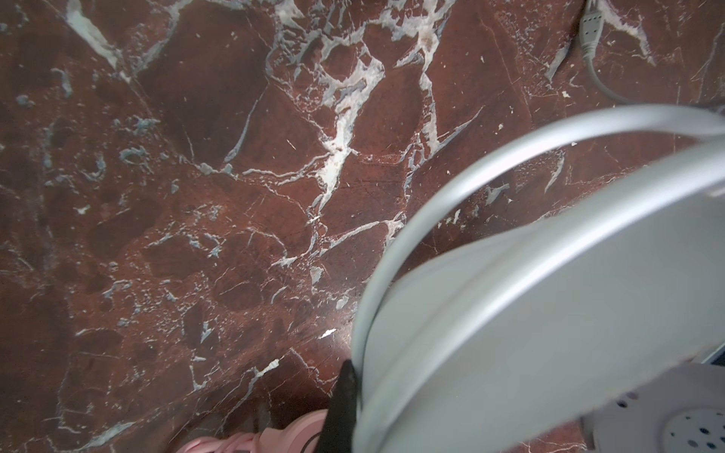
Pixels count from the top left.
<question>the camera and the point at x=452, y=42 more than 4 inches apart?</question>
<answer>Yes</answer>
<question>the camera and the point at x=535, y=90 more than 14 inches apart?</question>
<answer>No</answer>
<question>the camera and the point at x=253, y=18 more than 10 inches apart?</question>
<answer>No</answer>
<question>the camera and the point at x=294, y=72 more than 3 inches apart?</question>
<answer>Yes</answer>
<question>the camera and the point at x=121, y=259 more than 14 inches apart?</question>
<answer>No</answer>
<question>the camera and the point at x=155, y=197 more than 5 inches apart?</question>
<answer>Yes</answer>
